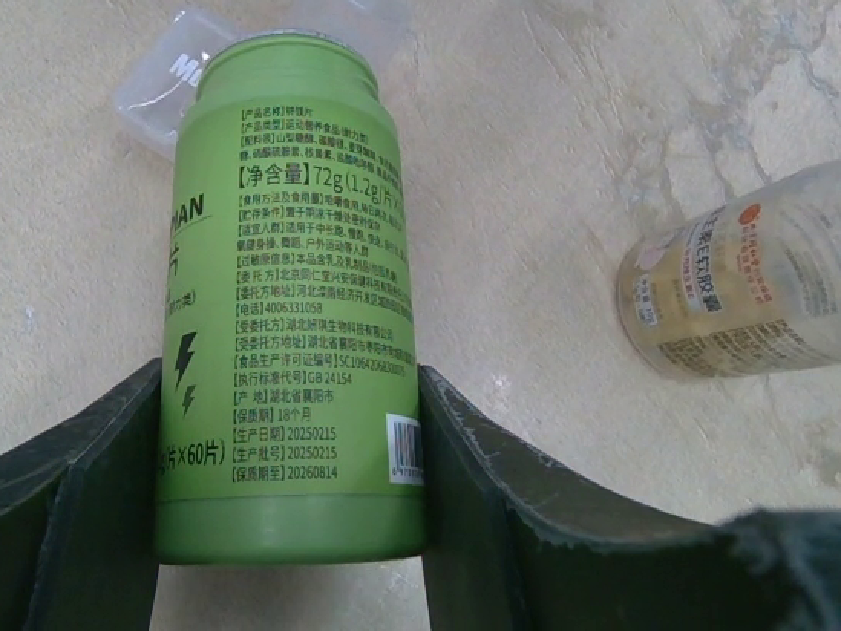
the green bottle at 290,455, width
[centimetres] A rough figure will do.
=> Approx. 5 centimetres
